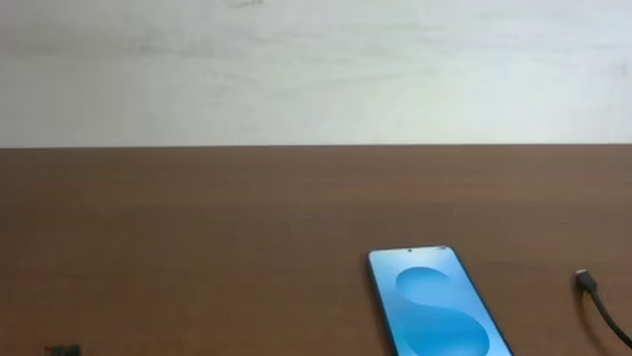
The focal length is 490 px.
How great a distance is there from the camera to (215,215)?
1.575 feet

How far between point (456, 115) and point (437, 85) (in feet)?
0.162

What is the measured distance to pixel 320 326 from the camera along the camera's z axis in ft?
1.129

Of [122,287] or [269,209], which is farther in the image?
[269,209]

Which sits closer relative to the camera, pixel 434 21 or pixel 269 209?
pixel 269 209

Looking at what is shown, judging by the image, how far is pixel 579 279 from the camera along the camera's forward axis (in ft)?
1.273

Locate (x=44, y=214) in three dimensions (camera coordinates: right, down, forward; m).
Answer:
(-0.267, 0.036, 0.482)

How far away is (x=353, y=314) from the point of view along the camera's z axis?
356 millimetres

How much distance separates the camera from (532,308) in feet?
1.182

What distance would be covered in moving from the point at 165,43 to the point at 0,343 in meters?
0.365

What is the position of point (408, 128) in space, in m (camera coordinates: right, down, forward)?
(0.117, -0.063, 0.629)

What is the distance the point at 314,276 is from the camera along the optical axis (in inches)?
15.60

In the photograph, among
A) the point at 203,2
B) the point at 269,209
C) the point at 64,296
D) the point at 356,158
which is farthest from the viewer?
the point at 356,158

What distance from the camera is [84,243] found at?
1.440 feet

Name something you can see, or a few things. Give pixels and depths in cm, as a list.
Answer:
- pale wall (317, 29): 57.1 cm

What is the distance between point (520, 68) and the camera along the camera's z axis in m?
0.599

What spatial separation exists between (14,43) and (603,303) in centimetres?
64.7

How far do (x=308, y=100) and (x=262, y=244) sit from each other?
9.19 inches
